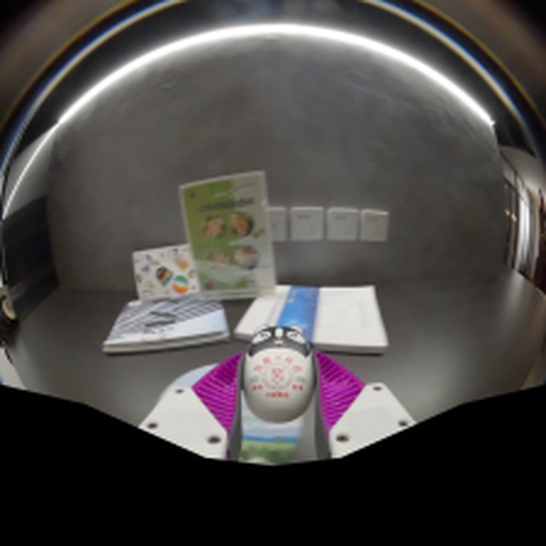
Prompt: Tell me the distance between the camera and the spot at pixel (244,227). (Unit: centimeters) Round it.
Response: 50 cm.

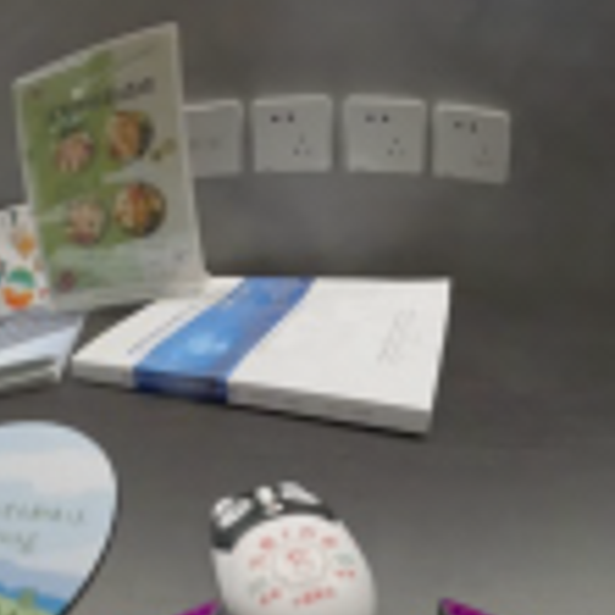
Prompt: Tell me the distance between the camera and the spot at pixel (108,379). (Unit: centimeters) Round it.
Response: 38 cm.

